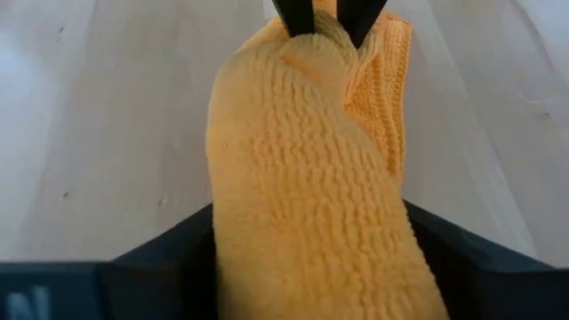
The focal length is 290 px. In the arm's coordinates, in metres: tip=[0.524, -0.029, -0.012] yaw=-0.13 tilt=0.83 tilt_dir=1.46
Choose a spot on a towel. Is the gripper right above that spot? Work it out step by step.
Towel: pixel (302, 204)
Spot straight below the gripper: (312, 209)
Error right in the picture ≈ -0.005 m
Error up in the picture ≈ -0.013 m
Picture right, in the arm's axes = (cos(yaw), sin(yaw)) = (cos(-0.13), sin(-0.13)) = (0.992, -0.130)
Picture up, in the arm's axes = (-sin(yaw), cos(yaw)) = (0.130, 0.992)
Move = error right * picture right + error up * picture up = -0.005 * (0.992, -0.130) + (-0.013) * (0.130, 0.992) = (-0.007, -0.012) m
Target = tip + move = (0.524, -0.029) + (-0.007, -0.012) = (0.517, -0.041) m
Length of the move = sqrt((-0.007)^2 + (-0.012)^2) = 0.014 m
Lined up (within 0.02 m)? 0.014 < 0.02, so yes
